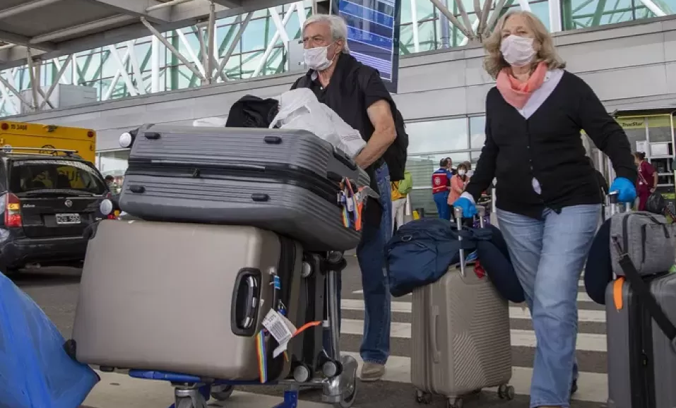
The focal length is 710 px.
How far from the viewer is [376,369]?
12.8ft

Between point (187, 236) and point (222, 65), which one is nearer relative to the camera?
point (187, 236)

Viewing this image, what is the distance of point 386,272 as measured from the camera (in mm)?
3948

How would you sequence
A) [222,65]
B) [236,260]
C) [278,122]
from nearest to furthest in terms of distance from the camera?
[236,260] < [278,122] < [222,65]

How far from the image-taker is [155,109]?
76.8ft

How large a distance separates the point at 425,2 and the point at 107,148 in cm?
1218

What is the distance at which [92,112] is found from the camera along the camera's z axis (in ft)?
84.9

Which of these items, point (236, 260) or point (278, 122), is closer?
point (236, 260)

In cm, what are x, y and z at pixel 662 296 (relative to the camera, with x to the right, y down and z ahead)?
(118, 34, 259)

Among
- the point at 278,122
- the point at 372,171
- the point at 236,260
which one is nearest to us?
the point at 236,260

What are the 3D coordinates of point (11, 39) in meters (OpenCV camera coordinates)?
(-11.63, -5.88, 25.21)

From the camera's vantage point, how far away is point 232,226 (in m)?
2.40

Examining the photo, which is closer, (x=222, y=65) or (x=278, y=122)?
(x=278, y=122)

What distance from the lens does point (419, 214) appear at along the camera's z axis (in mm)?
18582

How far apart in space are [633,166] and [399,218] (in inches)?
467

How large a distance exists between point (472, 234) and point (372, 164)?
2.33 ft

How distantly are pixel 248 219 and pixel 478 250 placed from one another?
1.38 meters

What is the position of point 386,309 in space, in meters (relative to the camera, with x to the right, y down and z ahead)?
(0.27, 0.59, 3.93)

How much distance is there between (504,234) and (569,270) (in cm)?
42

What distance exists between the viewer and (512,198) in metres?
3.32

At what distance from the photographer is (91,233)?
2579 millimetres

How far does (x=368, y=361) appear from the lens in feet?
12.9

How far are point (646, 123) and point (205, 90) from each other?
42.1 ft
